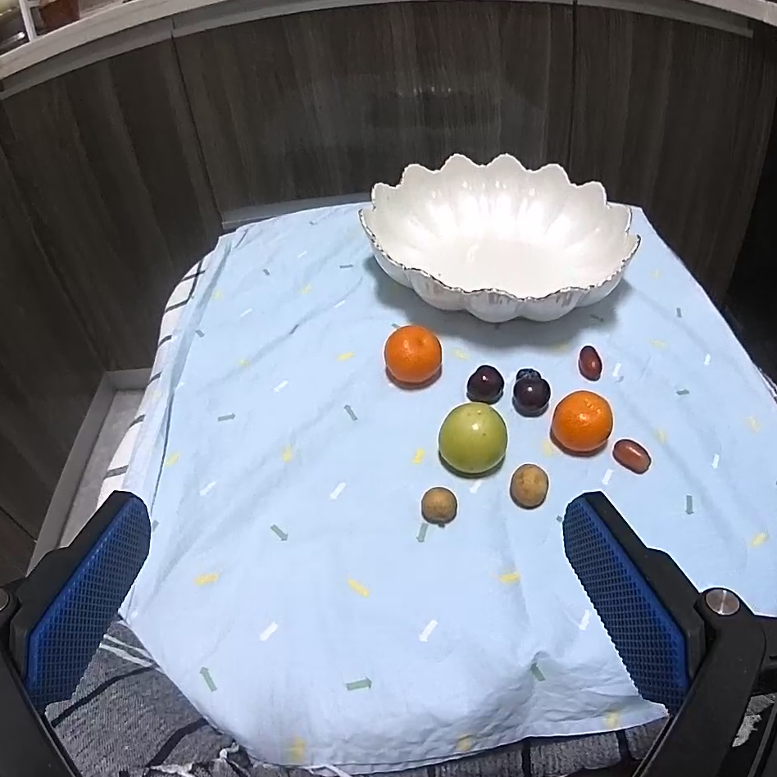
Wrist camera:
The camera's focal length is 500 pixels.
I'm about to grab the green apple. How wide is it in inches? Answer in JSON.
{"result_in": 1.8}
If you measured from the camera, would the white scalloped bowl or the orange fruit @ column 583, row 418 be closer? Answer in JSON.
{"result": "orange fruit"}
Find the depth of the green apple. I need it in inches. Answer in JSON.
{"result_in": 12.7}
